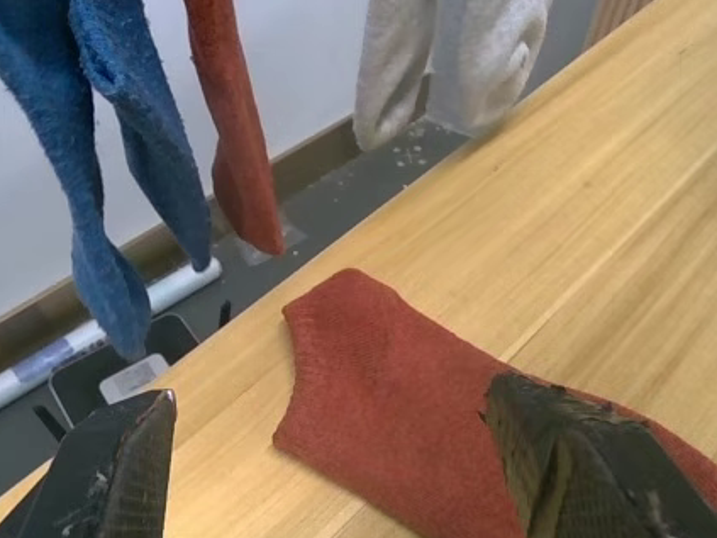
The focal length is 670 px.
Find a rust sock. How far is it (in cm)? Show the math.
Position in the image: (390, 391)
Endpoints: (378, 506), (475, 348)
Apparent size = √((475 - 378)² + (506 - 348)²) = 185 px
Physical size ≈ 7.7 cm
Distance from the camera = focal length × physical size / apparent size = 670 × 7.7 / 185 = 27.9 cm
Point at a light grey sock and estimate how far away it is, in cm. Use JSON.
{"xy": [492, 22], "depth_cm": 29.1}
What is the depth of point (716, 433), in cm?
25.9
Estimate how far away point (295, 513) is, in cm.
25.8
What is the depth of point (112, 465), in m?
0.071
